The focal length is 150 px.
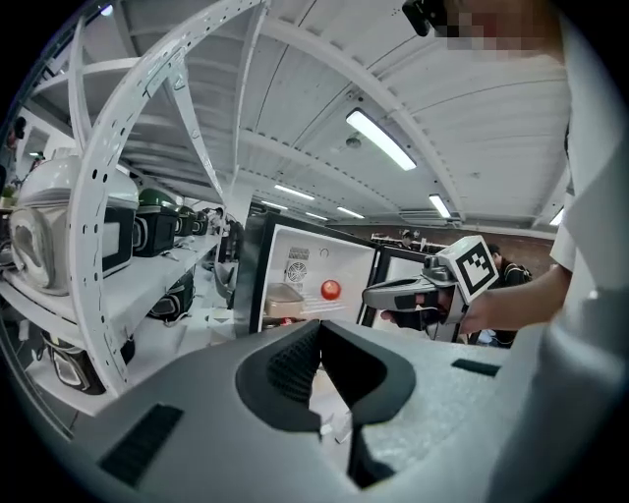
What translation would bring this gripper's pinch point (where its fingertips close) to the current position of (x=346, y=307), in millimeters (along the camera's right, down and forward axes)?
(113, 186, 459)

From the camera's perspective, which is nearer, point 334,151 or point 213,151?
point 213,151

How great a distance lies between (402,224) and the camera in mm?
4351

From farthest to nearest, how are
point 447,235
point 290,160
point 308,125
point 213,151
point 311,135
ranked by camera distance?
point 447,235 > point 290,160 > point 311,135 > point 308,125 > point 213,151

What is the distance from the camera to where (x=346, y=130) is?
5.888ft

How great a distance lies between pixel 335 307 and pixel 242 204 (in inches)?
198.78

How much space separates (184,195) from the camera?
1.35 meters

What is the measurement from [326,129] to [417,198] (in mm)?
2878

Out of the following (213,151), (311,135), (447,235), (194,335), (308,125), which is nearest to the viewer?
(194,335)

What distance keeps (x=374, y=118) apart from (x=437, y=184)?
1961mm

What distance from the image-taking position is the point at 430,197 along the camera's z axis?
2379mm

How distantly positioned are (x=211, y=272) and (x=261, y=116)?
91.53 inches

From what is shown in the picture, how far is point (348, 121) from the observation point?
1.25 metres

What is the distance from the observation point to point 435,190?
2.57 meters

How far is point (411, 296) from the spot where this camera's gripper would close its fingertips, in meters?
0.13

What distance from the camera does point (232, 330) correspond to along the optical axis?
0.55 meters

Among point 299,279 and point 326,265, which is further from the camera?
point 326,265

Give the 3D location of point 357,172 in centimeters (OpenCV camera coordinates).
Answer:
(88.5, -167.1, 296.5)

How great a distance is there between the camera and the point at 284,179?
13.244 ft

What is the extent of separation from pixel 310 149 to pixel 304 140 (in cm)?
25.8

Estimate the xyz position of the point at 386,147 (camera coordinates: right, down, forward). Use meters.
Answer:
(0.854, -1.235, 1.506)

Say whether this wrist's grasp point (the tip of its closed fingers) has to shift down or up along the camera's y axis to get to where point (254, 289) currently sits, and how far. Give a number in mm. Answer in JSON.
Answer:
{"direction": "down", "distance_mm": 36}

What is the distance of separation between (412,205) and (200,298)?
16.364 feet

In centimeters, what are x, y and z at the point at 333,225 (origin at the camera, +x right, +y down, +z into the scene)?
(61.1, -84.1, 523.5)

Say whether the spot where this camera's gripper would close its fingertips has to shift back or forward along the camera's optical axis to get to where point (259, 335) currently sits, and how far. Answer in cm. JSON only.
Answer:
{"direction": "back", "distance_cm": 3.5}

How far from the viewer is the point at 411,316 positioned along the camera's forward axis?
0.20m

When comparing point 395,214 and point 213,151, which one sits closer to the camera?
point 213,151
